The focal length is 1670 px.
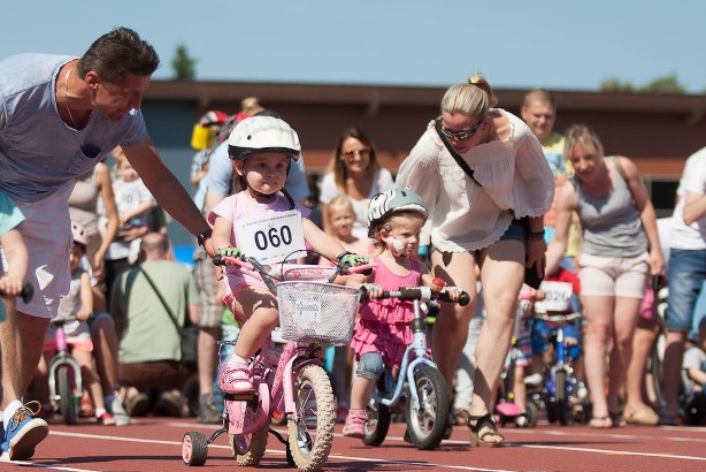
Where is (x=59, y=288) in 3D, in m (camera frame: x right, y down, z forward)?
(-1.58, 0.28, 8.95)

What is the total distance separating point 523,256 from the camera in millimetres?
11250

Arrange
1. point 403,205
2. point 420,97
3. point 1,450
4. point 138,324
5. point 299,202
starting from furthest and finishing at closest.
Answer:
point 420,97 → point 138,324 → point 299,202 → point 403,205 → point 1,450

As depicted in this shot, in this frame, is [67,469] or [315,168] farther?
[315,168]

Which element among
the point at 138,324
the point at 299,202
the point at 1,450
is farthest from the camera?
the point at 138,324

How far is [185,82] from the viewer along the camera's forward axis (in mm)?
35319

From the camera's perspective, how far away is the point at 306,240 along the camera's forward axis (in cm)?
916

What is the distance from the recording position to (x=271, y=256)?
28.6 ft

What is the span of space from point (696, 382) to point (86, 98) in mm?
9491

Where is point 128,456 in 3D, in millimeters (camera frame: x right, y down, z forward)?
(-1331, 1304, 9836)

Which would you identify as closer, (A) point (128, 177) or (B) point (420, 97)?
(A) point (128, 177)

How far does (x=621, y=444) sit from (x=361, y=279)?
3.14m

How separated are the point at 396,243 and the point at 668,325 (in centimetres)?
508

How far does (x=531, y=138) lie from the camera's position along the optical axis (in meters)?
11.0

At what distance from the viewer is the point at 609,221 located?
14.7 metres

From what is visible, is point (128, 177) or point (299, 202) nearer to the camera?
point (299, 202)

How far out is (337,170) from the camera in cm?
1511

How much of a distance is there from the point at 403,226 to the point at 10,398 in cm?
325

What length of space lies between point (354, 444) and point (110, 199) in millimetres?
5479

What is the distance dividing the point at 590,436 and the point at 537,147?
2801mm

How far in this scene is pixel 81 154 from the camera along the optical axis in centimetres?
874

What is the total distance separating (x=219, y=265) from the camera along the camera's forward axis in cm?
840

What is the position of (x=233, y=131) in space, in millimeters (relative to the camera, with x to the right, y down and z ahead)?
(-632, -553, 8829)
